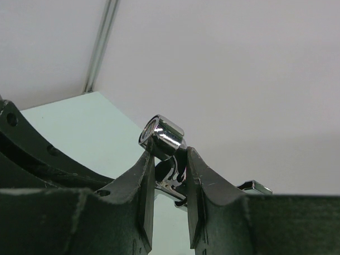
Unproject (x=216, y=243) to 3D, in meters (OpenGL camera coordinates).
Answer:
(0.013, -0.033, -0.061)

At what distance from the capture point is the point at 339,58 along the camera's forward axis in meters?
0.49

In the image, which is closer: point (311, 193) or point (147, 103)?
point (311, 193)

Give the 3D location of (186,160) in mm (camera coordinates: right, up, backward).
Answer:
(10, -20, -133)

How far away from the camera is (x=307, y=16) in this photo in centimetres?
49.9

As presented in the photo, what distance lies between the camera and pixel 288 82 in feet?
1.85

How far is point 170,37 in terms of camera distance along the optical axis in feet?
2.26

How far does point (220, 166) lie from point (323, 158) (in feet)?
0.98

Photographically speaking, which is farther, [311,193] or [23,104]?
[23,104]

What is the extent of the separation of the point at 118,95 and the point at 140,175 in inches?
32.42

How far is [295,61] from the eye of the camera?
1.773 feet

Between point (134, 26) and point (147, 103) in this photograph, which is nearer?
point (134, 26)

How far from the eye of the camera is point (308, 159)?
1.963ft

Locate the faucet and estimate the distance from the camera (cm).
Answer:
(165, 138), 12.2 cm

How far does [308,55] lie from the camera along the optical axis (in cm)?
52.2

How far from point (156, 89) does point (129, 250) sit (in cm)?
73.1

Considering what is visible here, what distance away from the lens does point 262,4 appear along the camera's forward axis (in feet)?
1.76

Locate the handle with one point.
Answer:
[255, 186]

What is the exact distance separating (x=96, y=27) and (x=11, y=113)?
75.3 cm
